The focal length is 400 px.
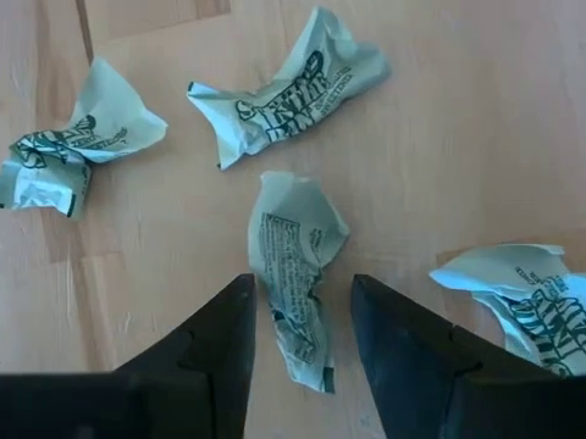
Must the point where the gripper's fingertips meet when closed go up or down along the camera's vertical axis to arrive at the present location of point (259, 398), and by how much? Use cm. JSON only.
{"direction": "down", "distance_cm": 2.9}

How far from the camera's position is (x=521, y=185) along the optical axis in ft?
0.37

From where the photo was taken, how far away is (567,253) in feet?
0.36

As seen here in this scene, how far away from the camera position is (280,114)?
0.347 feet

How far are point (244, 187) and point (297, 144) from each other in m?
0.02

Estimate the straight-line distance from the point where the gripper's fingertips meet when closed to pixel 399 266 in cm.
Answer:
2.7

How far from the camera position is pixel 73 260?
110 mm

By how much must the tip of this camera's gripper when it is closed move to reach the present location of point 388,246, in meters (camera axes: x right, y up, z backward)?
(0.023, 0.013, -0.001)

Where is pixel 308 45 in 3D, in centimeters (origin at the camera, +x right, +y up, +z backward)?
(0.4, 4.6, -10.5)

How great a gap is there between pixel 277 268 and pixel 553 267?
0.07m

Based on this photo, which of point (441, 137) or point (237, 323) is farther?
point (441, 137)

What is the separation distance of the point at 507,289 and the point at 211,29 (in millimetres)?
107

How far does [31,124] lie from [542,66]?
0.15 m

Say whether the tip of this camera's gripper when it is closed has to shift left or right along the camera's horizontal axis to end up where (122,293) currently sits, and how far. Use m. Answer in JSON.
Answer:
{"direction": "left", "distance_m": 0.052}

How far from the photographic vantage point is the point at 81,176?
0.349 feet

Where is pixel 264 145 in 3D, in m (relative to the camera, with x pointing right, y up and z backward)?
(-0.008, 0.020, -0.108)

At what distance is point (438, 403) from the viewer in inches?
2.51

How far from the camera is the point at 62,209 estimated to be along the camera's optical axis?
105mm

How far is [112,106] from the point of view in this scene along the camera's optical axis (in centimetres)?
10.8

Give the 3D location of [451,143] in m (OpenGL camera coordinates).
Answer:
(0.044, 0.021, -0.112)

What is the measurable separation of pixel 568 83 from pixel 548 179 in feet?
0.09

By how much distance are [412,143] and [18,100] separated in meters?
0.12

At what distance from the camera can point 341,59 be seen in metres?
0.11

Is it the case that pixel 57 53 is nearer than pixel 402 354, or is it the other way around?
pixel 402 354
